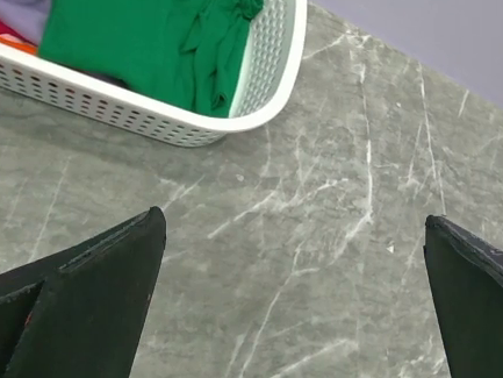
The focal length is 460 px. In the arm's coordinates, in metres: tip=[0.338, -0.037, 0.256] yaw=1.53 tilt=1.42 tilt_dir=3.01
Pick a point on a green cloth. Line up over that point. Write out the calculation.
Green cloth: pixel (156, 4)
Going straight down, the gripper lands at: (140, 333)
Error right in the image ≈ -0.049 m, after correcting for the viewing angle (in raw pixels, the point is right of the landing spot)
Error up in the image ≈ 0.239 m
Image right, in the arm's axes = (cos(yaw), sin(yaw)) = (cos(1.53), sin(1.53)) = (0.041, 0.999)
Image up, in the arm's axes = (-sin(yaw), cos(yaw)) = (-0.999, 0.041)
Move = error right × image right + error up × image up = -0.049 × (0.041, 0.999) + 0.239 × (-0.999, 0.041) = (-0.241, -0.039) m
Goal = tip + move = (0.338, -0.037) + (-0.241, -0.039) = (0.097, -0.076) m
Length of the move = √((-0.241)² + (-0.039)²) = 0.244 m
Lined up to begin with (within 0.02 m)? 0.244 ≥ 0.02, so no
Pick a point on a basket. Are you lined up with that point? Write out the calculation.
Basket: pixel (272, 56)
Going straight down, the gripper lands at: (140, 333)
Error right in the image ≈ 0.062 m
Error up in the image ≈ 0.247 m
Image right, in the arm's axes = (cos(yaw), sin(yaw)) = (cos(1.53), sin(1.53)) = (0.041, 0.999)
Image up, in the arm's axes = (-sin(yaw), cos(yaw)) = (-0.999, 0.041)
Move = error right × image right + error up × image up = 0.062 × (0.041, 0.999) + 0.247 × (-0.999, 0.041) = (-0.244, 0.072) m
Goal = tip + move = (0.338, -0.037) + (-0.244, 0.072) = (0.094, 0.035) m
Length of the move = √((-0.244)² + 0.072²) = 0.254 m
Lined up (within 0.02 m)? 0.254 ≥ 0.02, so no
